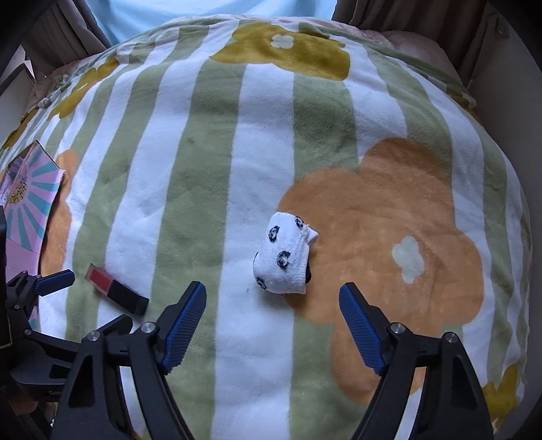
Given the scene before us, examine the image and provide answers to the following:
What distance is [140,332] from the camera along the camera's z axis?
2.66 inches

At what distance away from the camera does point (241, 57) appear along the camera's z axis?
0.801 feet

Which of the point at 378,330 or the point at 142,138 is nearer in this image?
the point at 378,330

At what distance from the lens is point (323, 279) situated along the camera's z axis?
175 millimetres

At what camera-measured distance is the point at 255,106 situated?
0.218 metres

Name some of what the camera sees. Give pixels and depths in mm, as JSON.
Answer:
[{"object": "rolled sock", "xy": [285, 256], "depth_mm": 154}]

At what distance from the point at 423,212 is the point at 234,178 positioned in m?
0.214

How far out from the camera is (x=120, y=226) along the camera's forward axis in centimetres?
19.4

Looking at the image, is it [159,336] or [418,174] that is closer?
[159,336]

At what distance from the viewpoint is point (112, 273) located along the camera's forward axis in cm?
17.6

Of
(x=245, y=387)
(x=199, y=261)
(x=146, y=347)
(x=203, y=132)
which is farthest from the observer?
(x=203, y=132)

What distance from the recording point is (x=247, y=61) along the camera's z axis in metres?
0.235

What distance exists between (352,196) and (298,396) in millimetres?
199

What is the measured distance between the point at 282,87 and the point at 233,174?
131 mm

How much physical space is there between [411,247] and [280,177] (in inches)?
6.13

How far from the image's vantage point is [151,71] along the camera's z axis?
23.8 cm

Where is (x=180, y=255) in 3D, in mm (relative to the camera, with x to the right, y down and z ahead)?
(-89, 25, 188)

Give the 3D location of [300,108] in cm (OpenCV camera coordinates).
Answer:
(3.5, -14.2, 21.0)
